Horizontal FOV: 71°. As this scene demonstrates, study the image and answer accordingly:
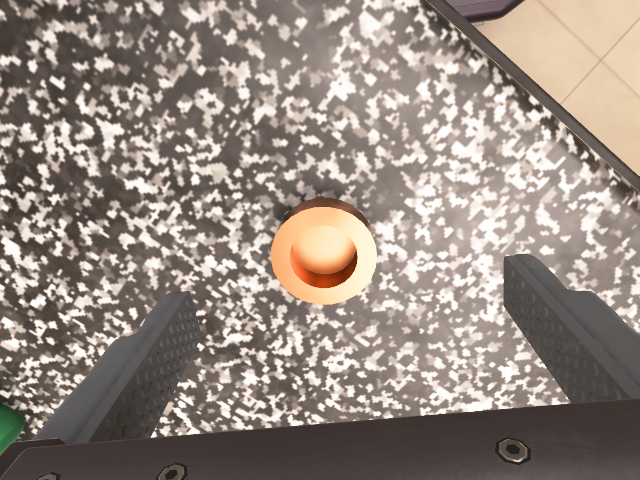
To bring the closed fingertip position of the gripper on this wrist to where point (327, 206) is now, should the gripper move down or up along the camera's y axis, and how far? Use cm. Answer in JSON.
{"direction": "up", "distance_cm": 3.8}

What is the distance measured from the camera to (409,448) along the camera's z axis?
6.7 cm

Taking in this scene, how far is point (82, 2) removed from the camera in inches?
8.42

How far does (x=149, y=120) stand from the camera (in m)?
0.232

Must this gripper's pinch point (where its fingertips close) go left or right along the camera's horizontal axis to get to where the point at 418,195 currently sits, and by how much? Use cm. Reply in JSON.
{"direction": "right", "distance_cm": 4.4}

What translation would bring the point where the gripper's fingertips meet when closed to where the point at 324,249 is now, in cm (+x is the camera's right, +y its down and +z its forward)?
(-0.7, -1.6, 9.2)

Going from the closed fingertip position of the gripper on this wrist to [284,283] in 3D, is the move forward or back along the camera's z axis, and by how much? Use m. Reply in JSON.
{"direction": "forward", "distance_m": 0.080}

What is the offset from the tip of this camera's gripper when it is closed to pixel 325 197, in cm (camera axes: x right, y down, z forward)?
(-0.6, -4.4, 8.1)

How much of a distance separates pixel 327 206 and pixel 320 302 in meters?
0.055

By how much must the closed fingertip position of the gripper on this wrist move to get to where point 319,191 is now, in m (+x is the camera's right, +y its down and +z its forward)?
(-0.009, -0.047, 0.080)

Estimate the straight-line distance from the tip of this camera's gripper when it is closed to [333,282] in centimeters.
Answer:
8.5

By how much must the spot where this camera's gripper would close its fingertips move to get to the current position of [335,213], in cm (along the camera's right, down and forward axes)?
(-0.1, -3.4, 6.6)

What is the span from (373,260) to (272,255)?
0.053 metres

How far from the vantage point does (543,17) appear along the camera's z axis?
3.018 ft

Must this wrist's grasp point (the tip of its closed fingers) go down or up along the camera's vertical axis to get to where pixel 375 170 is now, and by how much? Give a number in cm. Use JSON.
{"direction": "up", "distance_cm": 5.8}

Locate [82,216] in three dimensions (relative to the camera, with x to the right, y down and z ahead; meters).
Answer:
(-0.133, -0.013, 0.252)

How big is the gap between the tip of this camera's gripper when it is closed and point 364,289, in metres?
0.102

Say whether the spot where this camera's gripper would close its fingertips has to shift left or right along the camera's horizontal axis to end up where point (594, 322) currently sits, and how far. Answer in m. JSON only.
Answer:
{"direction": "right", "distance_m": 0.058}

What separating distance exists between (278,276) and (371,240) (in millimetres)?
53

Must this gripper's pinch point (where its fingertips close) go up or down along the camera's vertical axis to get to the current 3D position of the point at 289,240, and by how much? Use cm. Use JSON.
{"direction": "up", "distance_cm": 2.1}
